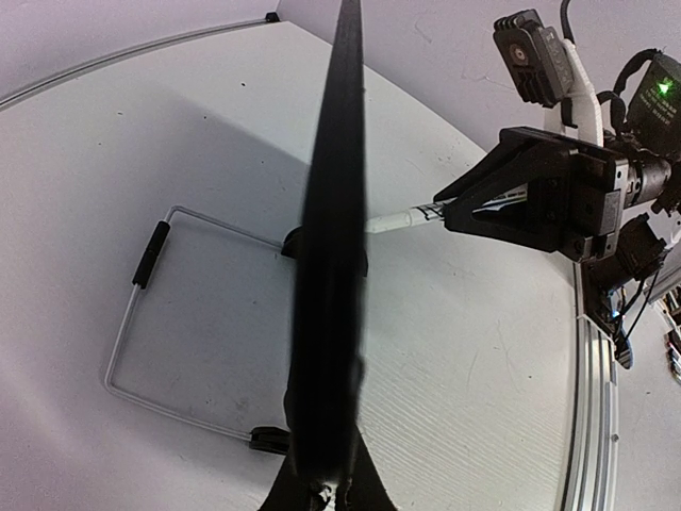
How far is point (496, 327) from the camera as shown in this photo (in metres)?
0.354

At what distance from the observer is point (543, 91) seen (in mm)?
172

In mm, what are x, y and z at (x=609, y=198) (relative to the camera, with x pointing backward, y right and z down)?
(-162, 157, -29)

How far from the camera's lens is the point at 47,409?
157 millimetres

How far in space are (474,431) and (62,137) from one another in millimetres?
463

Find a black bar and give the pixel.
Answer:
(335, 266)

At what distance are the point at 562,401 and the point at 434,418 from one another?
19.7 cm

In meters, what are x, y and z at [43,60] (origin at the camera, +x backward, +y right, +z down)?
(-0.305, -0.355, -0.233)

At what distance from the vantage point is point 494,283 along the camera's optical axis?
395 millimetres

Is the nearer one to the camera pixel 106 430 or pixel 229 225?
pixel 106 430

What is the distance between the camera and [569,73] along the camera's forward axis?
6.35 inches

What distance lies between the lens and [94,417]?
170 millimetres

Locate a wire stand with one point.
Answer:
[151, 256]

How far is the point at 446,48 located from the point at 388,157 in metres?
0.308

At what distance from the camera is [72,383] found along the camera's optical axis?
174mm

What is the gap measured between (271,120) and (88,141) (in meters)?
0.209

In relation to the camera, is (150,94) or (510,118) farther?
(510,118)

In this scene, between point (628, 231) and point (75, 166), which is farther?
point (628, 231)

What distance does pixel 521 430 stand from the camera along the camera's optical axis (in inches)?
11.30
